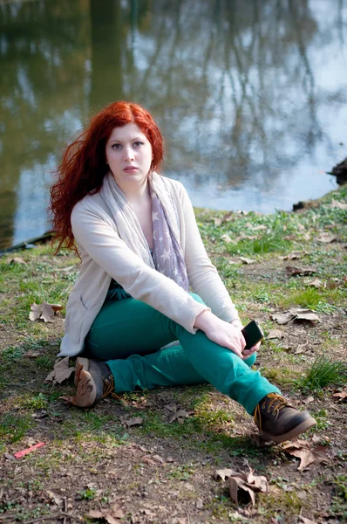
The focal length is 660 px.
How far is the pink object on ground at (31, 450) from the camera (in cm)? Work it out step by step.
Endpoints: (14, 457), (44, 443)
Real span ~ 14.8 cm
Apparent span = sqrt((44 - 14)**2 + (457 - 443)**2) = 33 px
Distance from the camera = focal length * real span / apparent span = 660 * 14.8 / 33 = 296.0 cm
